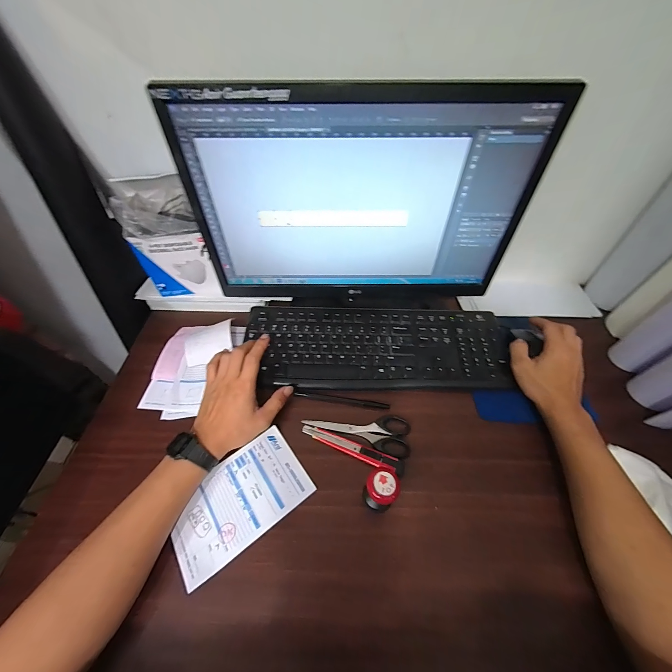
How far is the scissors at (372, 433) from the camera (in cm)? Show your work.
Edge pixels: (304, 419), (408, 456)
Actual size across the line of sight ~ 16.1 cm
Size in the image = sqrt((408 - 304)**2 + (456 - 419)**2) = 110 px
Focal length ~ 290 px
Distance = focal length * actual size / size in the image = 290 * 16.1 / 110 = 42.4 cm
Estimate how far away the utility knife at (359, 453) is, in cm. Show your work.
Edge pixels: (301, 430), (403, 470)
Actual size across the line of sight ~ 15.0 cm
Size in the image = sqrt((403 - 301)**2 + (470 - 430)**2) = 110 px
Distance = focal length * actual size / size in the image = 290 * 15.0 / 110 = 39.5 cm
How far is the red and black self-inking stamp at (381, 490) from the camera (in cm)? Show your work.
Edge pixels: (381, 468), (381, 511)
Actual size across the line of sight ~ 4.9 cm
Size in the image = 511 - 468 = 43 px
Distance = focal length * actual size / size in the image = 290 * 4.9 / 43 = 33.0 cm
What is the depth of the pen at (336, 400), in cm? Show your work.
Edge pixels: (293, 392), (390, 407)
Actual size across the line of sight ~ 15.2 cm
Size in the image = sqrt((390 - 293)**2 + (407 - 392)**2) = 98 px
Distance = focal length * actual size / size in the image = 290 * 15.2 / 98 = 45.0 cm
